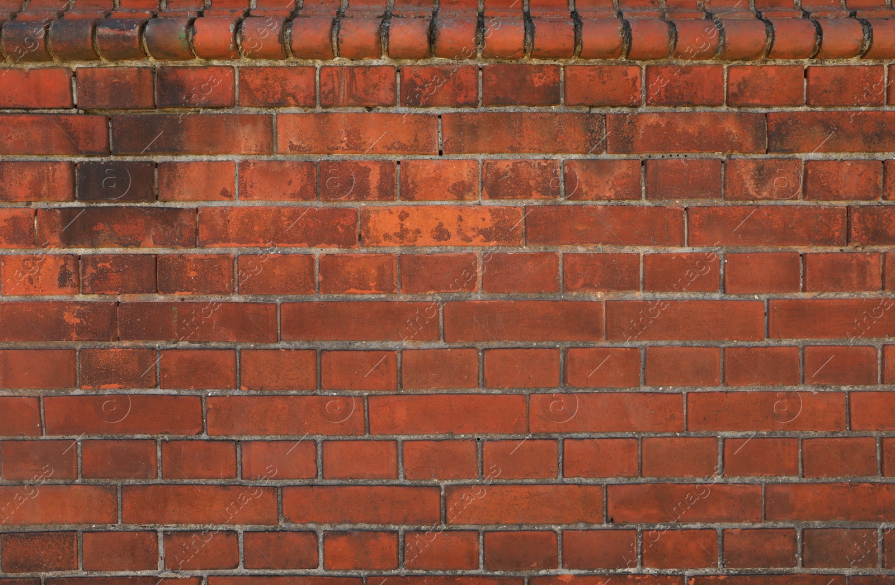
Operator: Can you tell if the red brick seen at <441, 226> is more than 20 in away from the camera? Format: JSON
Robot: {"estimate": true}
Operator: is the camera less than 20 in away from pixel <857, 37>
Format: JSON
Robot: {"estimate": false}
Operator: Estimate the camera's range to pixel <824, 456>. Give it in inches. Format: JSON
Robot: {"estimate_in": 36.0}
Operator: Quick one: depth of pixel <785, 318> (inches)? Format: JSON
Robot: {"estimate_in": 35.9}
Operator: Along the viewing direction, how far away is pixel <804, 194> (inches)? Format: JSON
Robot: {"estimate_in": 35.9}
